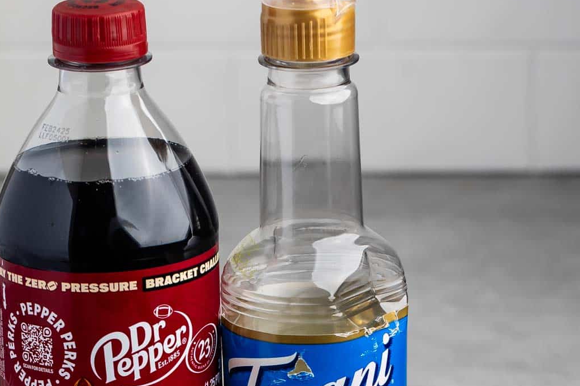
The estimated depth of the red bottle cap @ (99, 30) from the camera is 68 centimeters.
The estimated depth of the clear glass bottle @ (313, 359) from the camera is 70 centimeters.
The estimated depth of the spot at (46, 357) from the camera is 70 centimeters.
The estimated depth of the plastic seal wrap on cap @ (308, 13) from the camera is 68 centimeters.
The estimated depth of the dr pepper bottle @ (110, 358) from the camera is 70 centimeters.
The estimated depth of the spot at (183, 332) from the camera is 71 centimeters.
